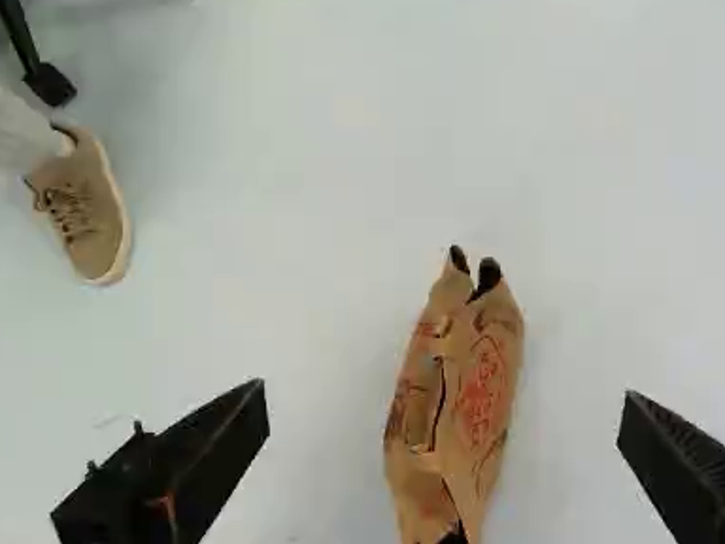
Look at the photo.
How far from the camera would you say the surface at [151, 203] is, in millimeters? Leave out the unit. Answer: 985
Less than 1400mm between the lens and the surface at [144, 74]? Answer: yes
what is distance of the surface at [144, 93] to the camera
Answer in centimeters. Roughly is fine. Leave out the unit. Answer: 106
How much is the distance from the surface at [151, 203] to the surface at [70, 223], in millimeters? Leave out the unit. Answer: 145
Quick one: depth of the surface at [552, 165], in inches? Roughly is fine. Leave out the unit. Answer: 33
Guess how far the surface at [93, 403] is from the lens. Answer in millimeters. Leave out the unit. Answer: 896
